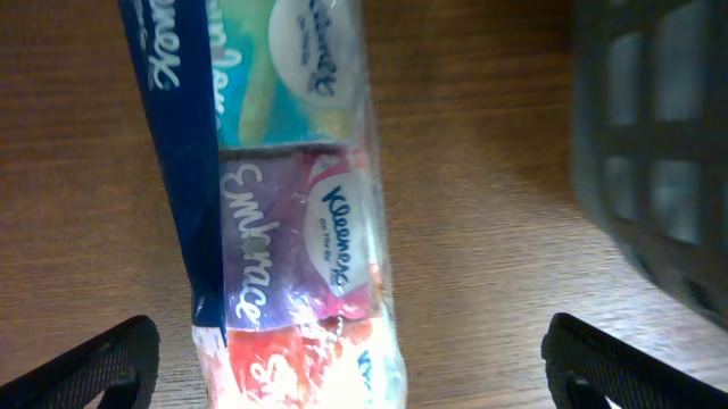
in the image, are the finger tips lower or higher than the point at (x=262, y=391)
Higher

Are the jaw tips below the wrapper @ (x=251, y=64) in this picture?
Yes

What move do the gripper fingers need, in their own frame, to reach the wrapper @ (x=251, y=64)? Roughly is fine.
Left 3 centimetres, then up 6 centimetres, then forward 4 centimetres

